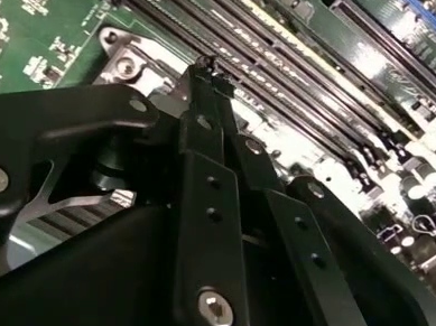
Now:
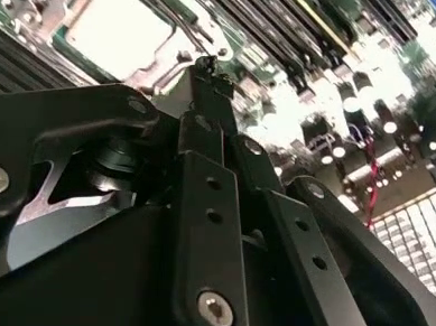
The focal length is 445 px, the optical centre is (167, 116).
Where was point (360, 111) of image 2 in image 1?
[425, 197]
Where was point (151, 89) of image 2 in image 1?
hidden
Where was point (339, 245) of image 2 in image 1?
on the gripper
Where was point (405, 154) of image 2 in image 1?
out of view
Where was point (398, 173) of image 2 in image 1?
out of view
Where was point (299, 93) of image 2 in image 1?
[366, 190]
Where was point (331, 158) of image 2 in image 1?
[399, 248]
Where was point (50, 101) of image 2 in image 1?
on the gripper
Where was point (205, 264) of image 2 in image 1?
on the gripper
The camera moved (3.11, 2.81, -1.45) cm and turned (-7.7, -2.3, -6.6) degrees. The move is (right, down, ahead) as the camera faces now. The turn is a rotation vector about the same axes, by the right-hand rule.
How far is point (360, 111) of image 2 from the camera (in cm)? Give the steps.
In image 1: (425, 197)
Lens distortion: small
Without the rotation = (425, 197) rotated by (7.7, 2.3, 6.6) degrees = (436, 168)
Disparity in x = 436 - 360 = 76 px
Pixels from centre = 436 - 167 = 269 px
Depth = (focal length · move right - pixels from centre · move ahead) / disparity = (445 · 3.11 - 269 · (-1.45)) / 76 = (1383.95 - (-390.05)) / 76 = 1774 / 76 = 23.3 cm
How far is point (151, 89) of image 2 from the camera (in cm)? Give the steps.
In image 1: hidden, so can't triangulate
Estimated depth ≈ 23.5 cm
